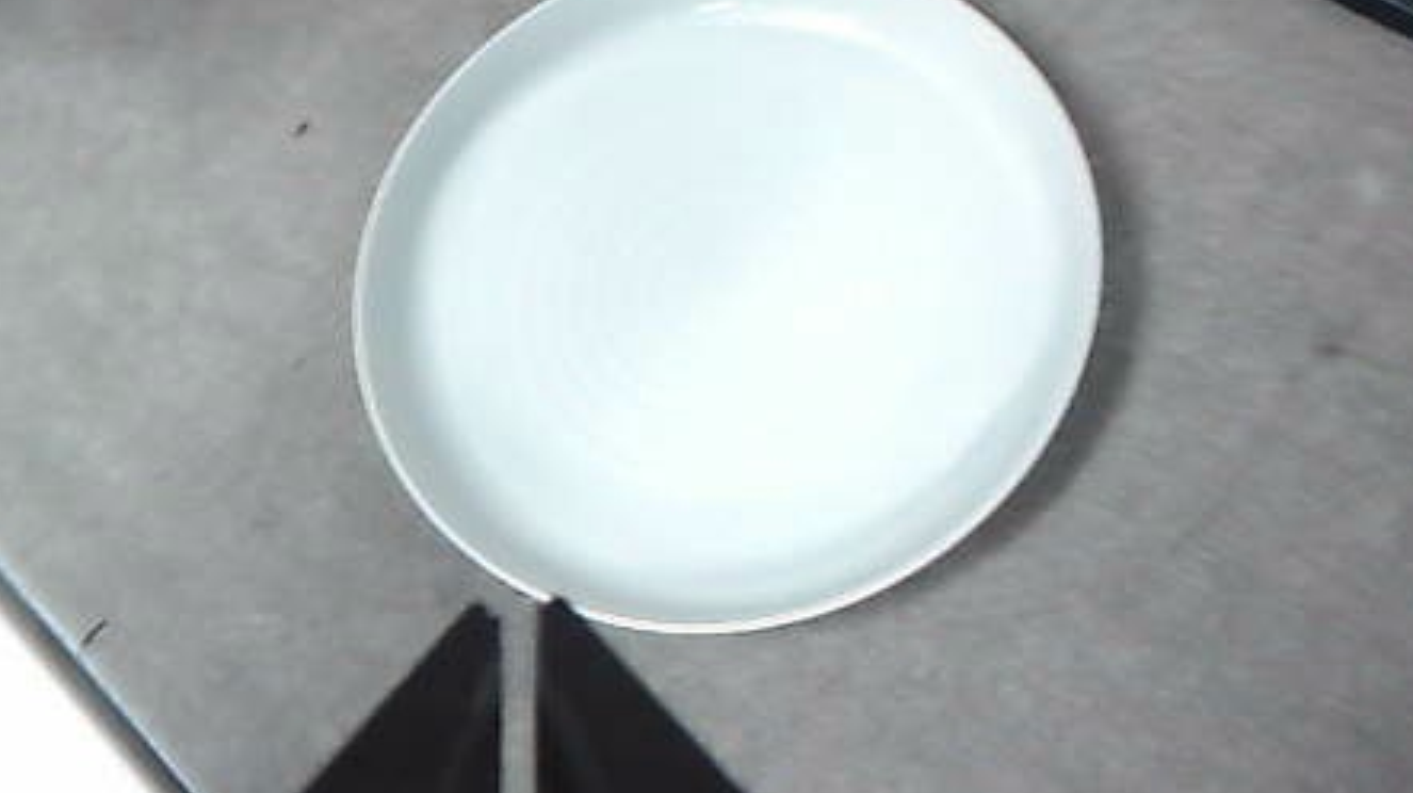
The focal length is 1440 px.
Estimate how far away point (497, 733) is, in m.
0.107
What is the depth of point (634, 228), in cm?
38.5
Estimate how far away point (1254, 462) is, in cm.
31.7
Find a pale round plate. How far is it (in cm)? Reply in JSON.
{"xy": [724, 314], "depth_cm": 36.8}
